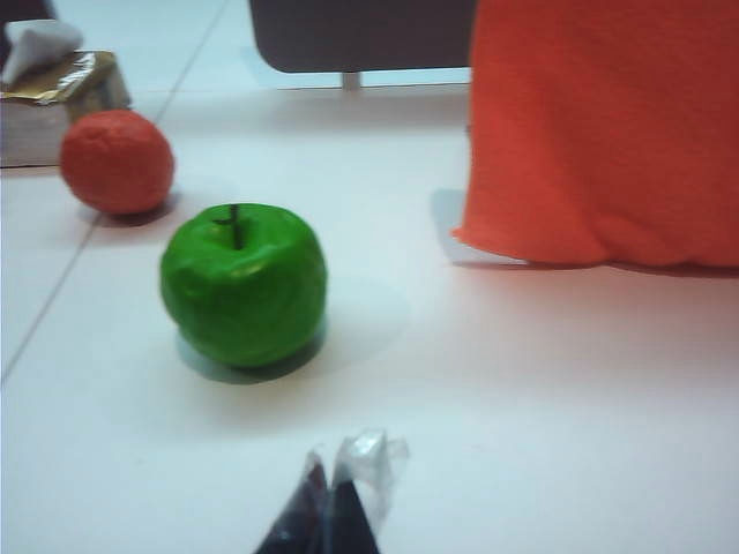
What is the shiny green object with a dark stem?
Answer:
A green apple, likely artificial
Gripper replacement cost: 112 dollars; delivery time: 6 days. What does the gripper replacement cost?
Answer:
The gripper replacement costs 112 dollars.
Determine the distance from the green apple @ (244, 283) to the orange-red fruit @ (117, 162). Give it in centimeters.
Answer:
18.3
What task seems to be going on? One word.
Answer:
Grasping
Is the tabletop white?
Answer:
Yes, it's white.
